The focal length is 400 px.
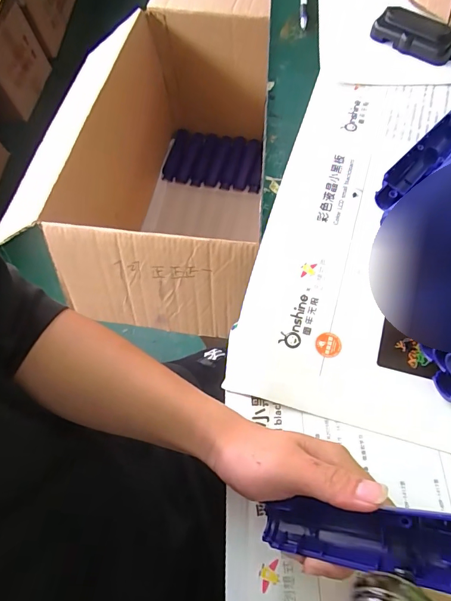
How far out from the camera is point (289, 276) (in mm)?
366

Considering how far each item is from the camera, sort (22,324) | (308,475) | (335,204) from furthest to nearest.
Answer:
1. (335,204)
2. (22,324)
3. (308,475)

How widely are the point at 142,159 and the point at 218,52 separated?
1.187 feet

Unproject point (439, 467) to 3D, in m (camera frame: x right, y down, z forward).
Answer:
(0.164, 0.127, 0.287)

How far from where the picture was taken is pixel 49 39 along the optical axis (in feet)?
6.603

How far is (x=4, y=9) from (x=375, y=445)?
2.235 meters

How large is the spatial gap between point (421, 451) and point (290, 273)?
0.185 metres

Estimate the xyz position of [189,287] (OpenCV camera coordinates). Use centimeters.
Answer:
(-5.2, -1.9, 60.9)

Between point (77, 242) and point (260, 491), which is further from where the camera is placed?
point (77, 242)

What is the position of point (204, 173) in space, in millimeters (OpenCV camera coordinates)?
(-49, -318, 1007)

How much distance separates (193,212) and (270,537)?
2.958 feet

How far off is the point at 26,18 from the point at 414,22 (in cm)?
195.3

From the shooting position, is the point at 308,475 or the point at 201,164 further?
the point at 201,164

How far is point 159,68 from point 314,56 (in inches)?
22.24

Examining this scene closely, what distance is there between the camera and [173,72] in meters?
0.948

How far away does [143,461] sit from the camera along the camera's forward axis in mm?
396

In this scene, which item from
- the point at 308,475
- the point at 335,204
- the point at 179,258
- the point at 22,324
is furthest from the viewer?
the point at 179,258

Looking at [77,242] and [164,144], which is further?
[164,144]

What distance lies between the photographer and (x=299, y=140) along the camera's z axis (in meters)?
0.443

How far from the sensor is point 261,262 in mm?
377

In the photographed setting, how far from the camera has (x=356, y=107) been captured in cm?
45.7

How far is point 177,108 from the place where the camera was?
3.349 feet

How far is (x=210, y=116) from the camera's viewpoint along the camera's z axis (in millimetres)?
1010
